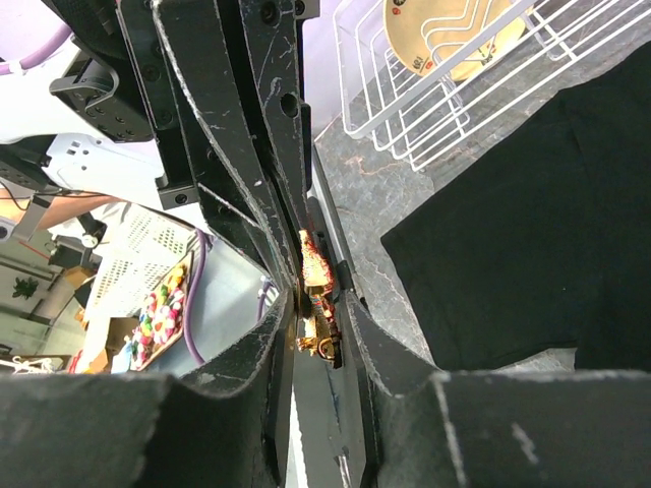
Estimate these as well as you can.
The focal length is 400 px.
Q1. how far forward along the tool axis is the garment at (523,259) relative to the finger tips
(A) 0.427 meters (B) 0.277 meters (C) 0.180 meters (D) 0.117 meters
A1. D

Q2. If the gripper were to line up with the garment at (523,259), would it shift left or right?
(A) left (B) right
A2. B

